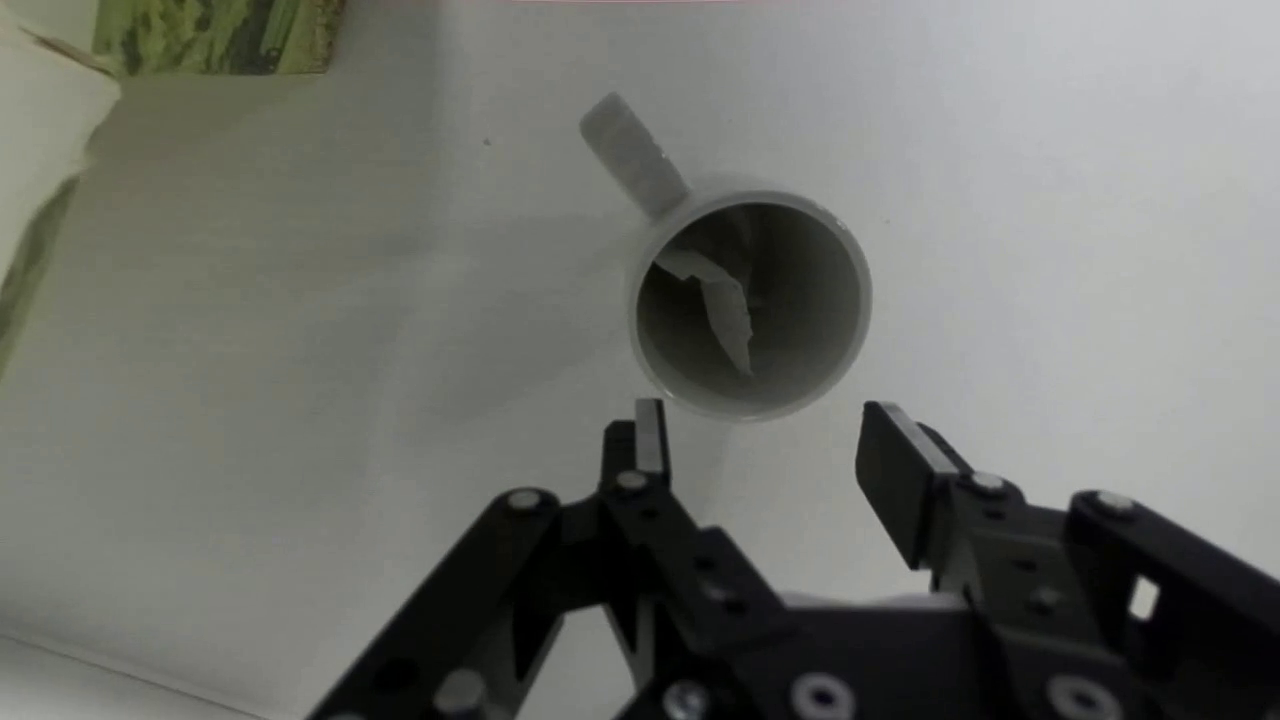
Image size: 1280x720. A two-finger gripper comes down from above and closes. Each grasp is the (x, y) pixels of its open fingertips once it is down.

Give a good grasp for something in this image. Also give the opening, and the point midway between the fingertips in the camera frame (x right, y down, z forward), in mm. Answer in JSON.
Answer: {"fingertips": [[608, 321], [847, 195]], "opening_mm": 90, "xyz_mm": [27, -34, 246]}

